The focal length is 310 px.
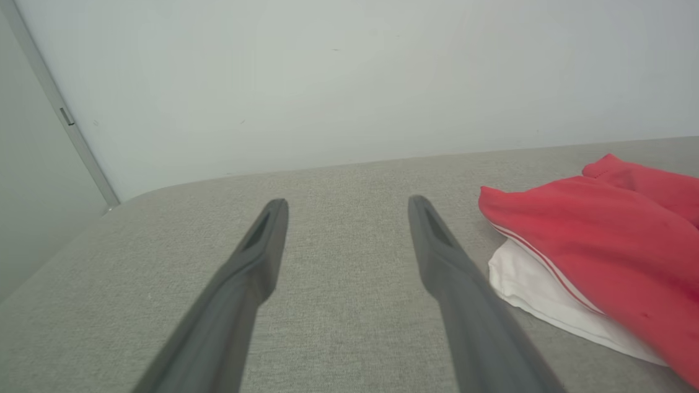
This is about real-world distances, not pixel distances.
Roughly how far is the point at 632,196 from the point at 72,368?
43.7 cm

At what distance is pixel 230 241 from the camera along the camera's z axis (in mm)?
333

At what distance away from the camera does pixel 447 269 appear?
0.075 metres

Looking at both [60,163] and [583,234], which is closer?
[583,234]

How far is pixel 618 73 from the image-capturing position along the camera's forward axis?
0.569 meters

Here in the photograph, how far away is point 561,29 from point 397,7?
0.317 meters

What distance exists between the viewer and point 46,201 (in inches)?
22.00

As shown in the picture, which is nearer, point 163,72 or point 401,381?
point 401,381

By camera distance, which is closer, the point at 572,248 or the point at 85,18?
the point at 572,248

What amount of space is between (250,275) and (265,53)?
1.896 feet

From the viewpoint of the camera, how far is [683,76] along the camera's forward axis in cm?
56.6

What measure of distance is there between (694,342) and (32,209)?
84.6 centimetres

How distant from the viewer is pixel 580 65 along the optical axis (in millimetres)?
563

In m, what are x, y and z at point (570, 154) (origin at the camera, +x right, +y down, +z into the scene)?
(0.331, -0.064, 0.432)

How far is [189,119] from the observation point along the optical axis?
2.060ft

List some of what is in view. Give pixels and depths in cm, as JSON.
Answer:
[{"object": "garment", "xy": [619, 256], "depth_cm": 19.7}]

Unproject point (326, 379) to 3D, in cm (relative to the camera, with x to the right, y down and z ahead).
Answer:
(-1.5, 11.9, 20.2)

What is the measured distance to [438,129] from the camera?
63.2 cm
